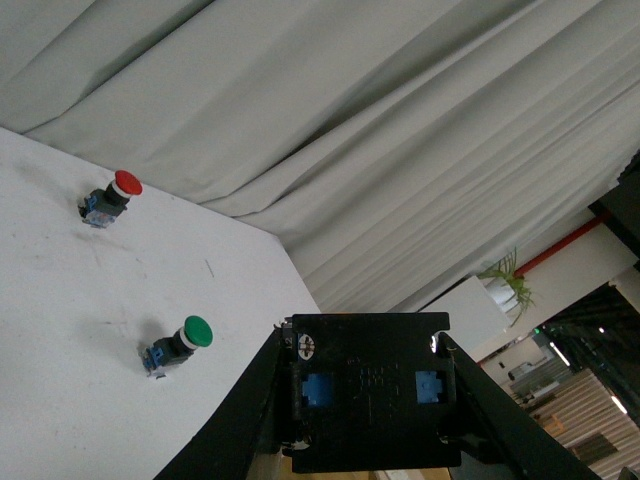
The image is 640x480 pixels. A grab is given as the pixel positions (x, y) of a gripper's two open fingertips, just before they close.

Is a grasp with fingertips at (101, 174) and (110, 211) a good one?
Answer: Yes

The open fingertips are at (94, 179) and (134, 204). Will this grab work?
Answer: Yes

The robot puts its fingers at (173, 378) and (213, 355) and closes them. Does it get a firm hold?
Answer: No

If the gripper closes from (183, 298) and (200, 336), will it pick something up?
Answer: No

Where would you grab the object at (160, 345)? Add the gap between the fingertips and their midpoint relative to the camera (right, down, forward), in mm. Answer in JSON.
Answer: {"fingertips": [[170, 322], [187, 367]], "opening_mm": 56, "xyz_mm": [-155, 108, 437]}

